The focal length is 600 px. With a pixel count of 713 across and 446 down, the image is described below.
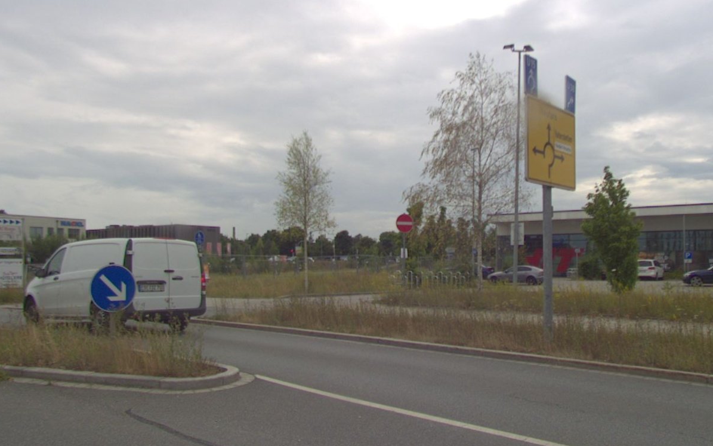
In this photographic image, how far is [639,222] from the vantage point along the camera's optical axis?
21.6 m

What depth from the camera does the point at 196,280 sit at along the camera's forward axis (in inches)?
455

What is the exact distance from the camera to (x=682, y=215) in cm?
5435

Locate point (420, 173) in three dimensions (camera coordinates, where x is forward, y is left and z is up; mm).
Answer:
(20390, -2211, 1634)

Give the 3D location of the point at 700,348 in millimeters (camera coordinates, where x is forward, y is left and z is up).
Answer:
(7934, -4729, -1675)

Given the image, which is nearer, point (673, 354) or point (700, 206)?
point (673, 354)

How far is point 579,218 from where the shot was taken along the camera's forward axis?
5705 cm

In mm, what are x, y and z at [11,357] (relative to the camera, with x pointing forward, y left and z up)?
(7776, 4427, -1682)

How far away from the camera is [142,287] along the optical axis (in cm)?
771

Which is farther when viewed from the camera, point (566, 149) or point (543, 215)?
point (543, 215)

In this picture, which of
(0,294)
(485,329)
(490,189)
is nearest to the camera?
(485,329)

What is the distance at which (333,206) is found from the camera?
2559 centimetres

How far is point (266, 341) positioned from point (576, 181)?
6.39 meters

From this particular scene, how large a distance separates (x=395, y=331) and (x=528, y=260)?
55.9 m

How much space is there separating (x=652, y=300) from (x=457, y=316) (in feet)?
16.3

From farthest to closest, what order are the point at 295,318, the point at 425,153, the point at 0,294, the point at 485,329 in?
the point at 0,294 > the point at 425,153 > the point at 295,318 > the point at 485,329

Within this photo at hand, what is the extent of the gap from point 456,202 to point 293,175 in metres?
8.38

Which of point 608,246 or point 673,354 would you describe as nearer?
point 673,354

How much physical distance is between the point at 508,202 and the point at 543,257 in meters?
42.4

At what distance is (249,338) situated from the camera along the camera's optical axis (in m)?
11.4

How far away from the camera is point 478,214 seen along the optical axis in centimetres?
1948

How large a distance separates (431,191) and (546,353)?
11.6 meters

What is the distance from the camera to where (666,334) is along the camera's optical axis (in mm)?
9653
